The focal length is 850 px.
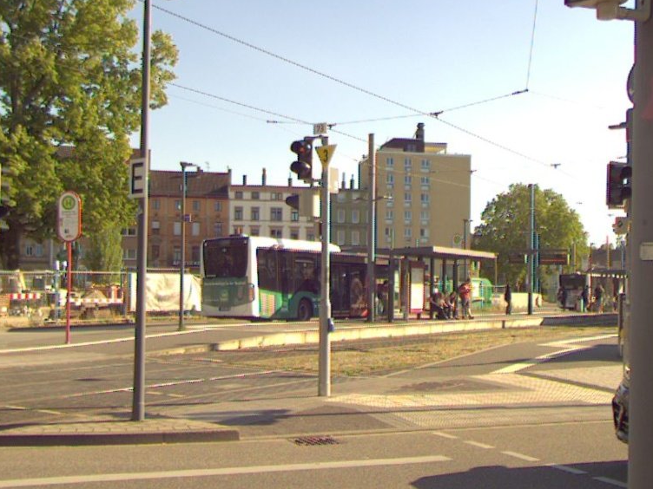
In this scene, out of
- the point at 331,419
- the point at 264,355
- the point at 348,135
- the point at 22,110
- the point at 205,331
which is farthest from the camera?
the point at 22,110

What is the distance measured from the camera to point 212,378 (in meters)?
13.5

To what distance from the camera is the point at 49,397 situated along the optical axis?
36.5 feet

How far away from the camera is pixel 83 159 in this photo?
47379mm

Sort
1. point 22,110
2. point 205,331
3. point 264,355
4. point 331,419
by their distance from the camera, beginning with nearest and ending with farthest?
point 331,419 → point 264,355 → point 205,331 → point 22,110

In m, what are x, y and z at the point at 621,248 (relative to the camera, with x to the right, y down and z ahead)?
(1.15, 0.02, 3.36)

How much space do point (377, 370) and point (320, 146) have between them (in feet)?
14.6

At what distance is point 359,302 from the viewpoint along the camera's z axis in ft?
120

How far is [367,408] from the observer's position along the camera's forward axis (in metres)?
10.4

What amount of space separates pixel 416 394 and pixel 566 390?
7.55 feet

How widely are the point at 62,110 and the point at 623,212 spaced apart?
45.1m

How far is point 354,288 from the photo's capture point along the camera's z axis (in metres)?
36.3

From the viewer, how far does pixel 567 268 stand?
66.2m

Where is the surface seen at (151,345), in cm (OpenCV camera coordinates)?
(-392, 218, 1898)

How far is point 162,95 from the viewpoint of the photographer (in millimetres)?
51065

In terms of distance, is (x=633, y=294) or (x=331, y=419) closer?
(x=633, y=294)

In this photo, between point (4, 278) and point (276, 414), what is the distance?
4190cm

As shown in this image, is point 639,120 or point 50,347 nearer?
point 639,120

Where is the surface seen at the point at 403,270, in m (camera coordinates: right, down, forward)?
(3.08, 1.03, 34.39)

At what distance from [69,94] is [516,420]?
40129 mm

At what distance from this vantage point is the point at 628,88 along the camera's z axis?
3.31 meters

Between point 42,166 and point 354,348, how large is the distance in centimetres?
3002

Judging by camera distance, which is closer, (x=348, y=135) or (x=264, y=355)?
(x=348, y=135)
